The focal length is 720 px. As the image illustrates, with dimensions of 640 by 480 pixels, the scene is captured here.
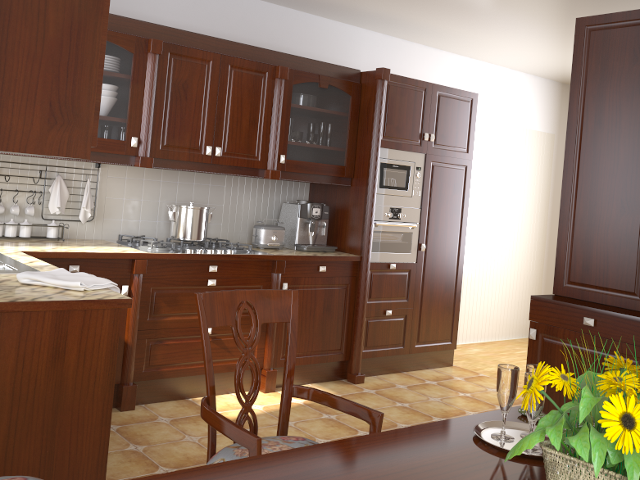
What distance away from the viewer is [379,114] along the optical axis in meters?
4.63

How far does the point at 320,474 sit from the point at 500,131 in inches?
221

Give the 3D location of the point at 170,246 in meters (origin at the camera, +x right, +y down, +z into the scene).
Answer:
(-0.84, 0.04, 4.05)

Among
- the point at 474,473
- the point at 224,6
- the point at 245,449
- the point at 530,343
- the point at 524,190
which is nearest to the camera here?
the point at 474,473

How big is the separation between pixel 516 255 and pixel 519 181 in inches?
26.8

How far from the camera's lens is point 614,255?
3478mm

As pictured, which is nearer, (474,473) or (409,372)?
(474,473)

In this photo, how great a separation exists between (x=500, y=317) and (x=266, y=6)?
3607 millimetres

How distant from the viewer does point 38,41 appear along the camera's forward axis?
2116 millimetres

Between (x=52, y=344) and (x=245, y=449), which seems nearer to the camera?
(x=245, y=449)

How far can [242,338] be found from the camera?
6.37 feet

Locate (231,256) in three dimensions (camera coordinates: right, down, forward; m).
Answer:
(-0.50, 0.09, 4.07)

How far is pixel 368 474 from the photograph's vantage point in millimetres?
1274

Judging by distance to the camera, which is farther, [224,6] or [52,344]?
[224,6]

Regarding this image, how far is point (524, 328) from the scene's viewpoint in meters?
6.99

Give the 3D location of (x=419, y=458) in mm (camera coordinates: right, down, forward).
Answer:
(182, 397, 1377)

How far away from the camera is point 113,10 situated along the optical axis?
408 centimetres

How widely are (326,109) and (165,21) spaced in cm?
114

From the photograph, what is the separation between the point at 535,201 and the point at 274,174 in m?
3.45

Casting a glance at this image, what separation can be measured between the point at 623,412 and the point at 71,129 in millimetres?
1747

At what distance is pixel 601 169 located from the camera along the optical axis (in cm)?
353

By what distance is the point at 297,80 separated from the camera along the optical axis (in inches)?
174

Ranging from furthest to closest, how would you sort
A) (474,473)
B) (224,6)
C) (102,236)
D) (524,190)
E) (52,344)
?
(524,190)
(224,6)
(102,236)
(52,344)
(474,473)
